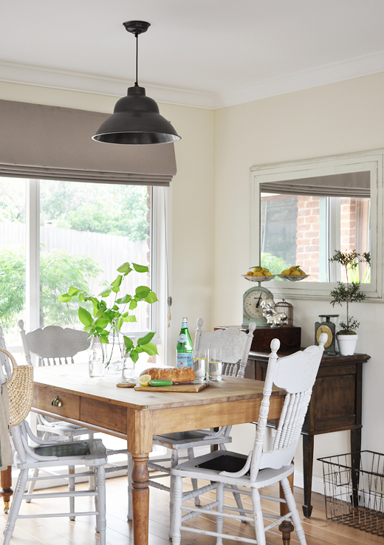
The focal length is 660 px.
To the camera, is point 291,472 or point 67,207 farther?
point 67,207

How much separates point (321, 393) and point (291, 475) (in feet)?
2.31

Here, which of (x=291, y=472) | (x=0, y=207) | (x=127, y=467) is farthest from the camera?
(x=0, y=207)

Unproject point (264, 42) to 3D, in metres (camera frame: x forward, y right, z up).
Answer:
(3.76, 0.41, 1.30)

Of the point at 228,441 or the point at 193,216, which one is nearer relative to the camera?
the point at 228,441

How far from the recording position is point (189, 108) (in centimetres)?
492

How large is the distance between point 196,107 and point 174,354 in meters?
1.84

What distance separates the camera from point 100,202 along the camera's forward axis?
4.64 meters

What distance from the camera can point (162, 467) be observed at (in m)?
3.36

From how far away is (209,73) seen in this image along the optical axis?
14.4 ft

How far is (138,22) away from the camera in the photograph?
3419 mm

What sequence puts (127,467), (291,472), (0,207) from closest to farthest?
(291,472) → (127,467) → (0,207)

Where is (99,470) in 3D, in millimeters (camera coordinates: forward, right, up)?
(3183, -445, -952)

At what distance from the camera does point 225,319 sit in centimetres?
497

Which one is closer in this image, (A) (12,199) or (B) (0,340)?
(B) (0,340)

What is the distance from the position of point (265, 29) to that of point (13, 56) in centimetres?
155

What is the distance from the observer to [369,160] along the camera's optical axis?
3966 millimetres

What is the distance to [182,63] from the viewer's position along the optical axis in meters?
4.17

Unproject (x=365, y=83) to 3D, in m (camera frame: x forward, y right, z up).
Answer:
(4.02, 1.04, 1.14)

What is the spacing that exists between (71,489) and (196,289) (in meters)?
1.81

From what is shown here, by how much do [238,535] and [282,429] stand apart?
3.20 ft

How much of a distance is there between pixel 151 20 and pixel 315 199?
1.55m

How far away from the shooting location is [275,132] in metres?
4.58
